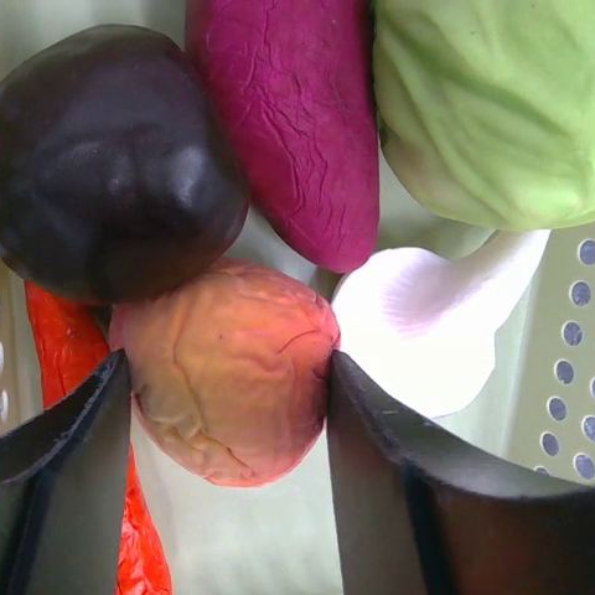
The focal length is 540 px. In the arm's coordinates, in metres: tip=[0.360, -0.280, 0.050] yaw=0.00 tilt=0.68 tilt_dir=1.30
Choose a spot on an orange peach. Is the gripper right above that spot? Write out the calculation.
Orange peach: pixel (229, 373)
Spot straight below the gripper: (233, 365)
Offset right in the picture ≈ -0.005 m
Offset up in the picture ≈ 0.006 m
Picture right, in the arm's axes = (cos(yaw), sin(yaw)) = (cos(0.00), sin(0.00)) = (1.000, 0.000)
Picture up, in the arm's axes = (-sin(yaw), cos(yaw)) = (0.000, 1.000)
Move = offset right × picture right + offset up × picture up = -0.005 × (1.000, 0.000) + 0.006 × (0.000, 1.000) = (-0.005, 0.006) m
New position = tip + move = (0.360, -0.280) + (-0.005, 0.006) = (0.355, -0.274) m
Distance to move = √((-0.005)² + 0.006²) = 0.008 m
Lined up (within 0.02 m)? 0.008 < 0.02, so yes
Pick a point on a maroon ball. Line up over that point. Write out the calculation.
Maroon ball: pixel (104, 163)
Spot straight below the gripper: (233, 365)
Offset right in the picture ≈ -0.031 m
Offset up in the picture ≈ 0.054 m
Picture right, in the arm's axes = (cos(yaw), sin(yaw)) = (cos(0.00), sin(0.00)) = (1.000, 0.000)
Picture up, in the arm's axes = (-sin(yaw), cos(yaw)) = (0.000, 1.000)
Move = offset right × picture right + offset up × picture up = -0.031 × (1.000, 0.000) + 0.054 × (0.000, 1.000) = (-0.031, 0.054) m
New position = tip + move = (0.360, -0.280) + (-0.031, 0.054) = (0.329, -0.226) m
Distance to move = √((-0.031)² + 0.054²) = 0.062 m
Already lined up (within 0.02 m)? 0.062 ≥ 0.02, so no
